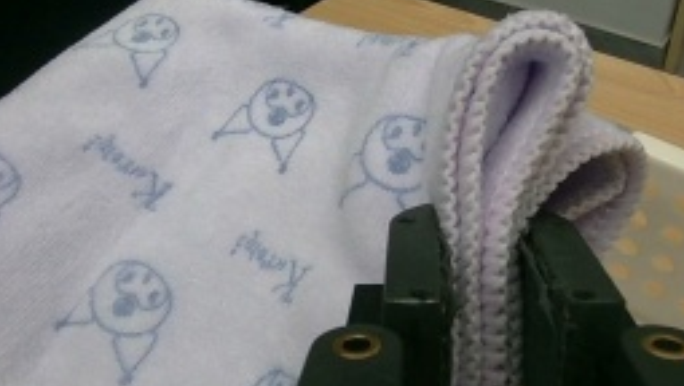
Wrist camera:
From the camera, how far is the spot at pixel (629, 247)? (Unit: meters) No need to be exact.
The spot at pixel (629, 247) lies at roughly 0.22m from the camera.

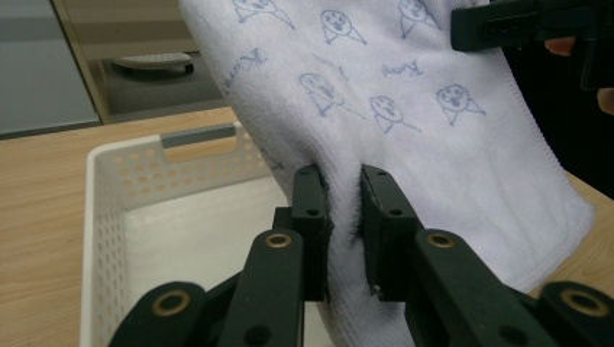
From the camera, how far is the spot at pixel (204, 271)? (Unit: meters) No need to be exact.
The spot at pixel (204, 271) lies at roughly 0.31m from the camera.

